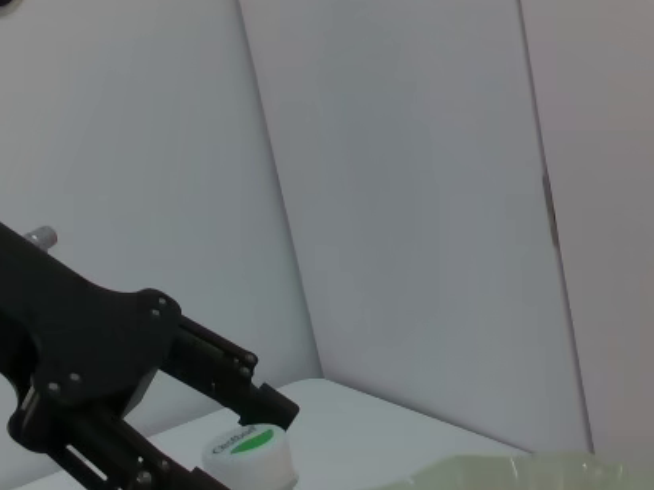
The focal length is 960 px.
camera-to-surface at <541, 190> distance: 615 mm
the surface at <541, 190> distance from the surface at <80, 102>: 437 mm
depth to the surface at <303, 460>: 771 mm
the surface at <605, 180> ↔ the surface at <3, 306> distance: 365 mm
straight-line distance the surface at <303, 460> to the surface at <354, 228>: 206 mm
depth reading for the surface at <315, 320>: 966 mm
